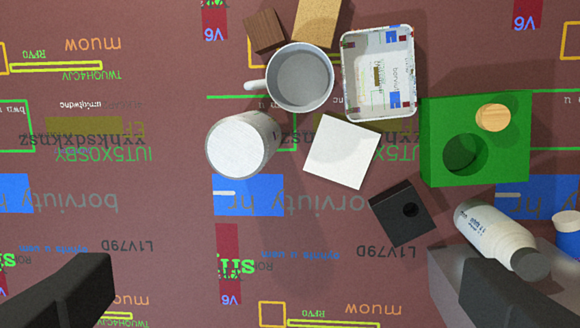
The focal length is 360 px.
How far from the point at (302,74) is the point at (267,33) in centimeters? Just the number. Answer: 6.8
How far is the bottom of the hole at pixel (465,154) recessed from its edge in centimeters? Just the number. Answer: 3.5
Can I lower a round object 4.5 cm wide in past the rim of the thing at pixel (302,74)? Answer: yes
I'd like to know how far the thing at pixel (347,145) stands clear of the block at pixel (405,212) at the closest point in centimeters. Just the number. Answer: 2.1
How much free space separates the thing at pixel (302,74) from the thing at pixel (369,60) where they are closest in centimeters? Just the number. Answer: 1.3
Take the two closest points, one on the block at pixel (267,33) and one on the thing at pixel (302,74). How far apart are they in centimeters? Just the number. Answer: 1.1
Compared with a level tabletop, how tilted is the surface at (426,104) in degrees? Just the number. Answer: 89
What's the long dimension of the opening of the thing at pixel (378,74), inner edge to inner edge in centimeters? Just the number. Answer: 10.1
